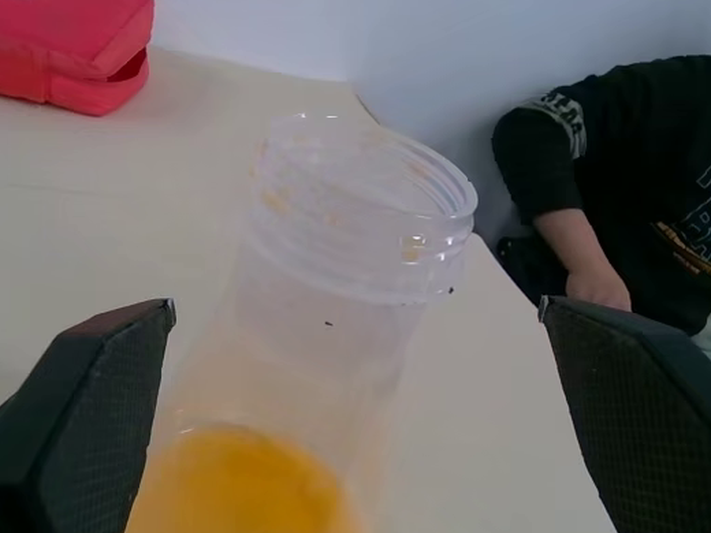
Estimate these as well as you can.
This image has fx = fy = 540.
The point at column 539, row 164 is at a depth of 0.873 m.
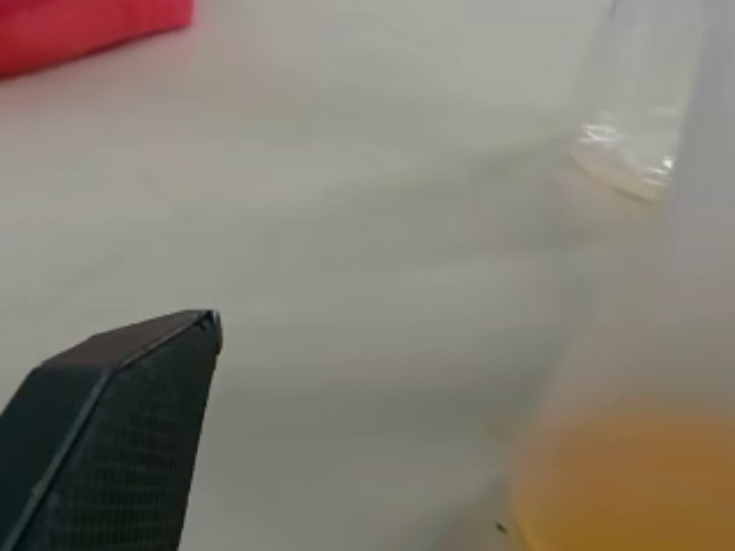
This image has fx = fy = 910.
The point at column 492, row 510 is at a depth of 0.219 m.
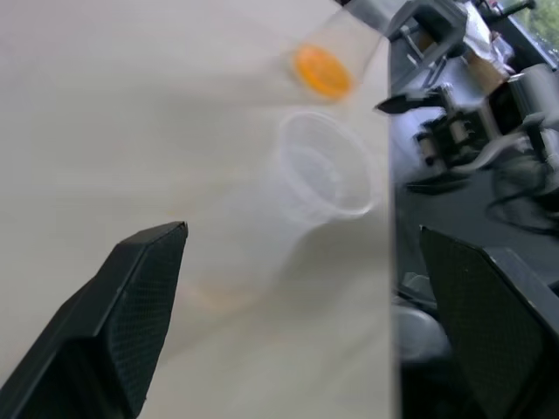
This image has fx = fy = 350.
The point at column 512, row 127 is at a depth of 0.295 m.
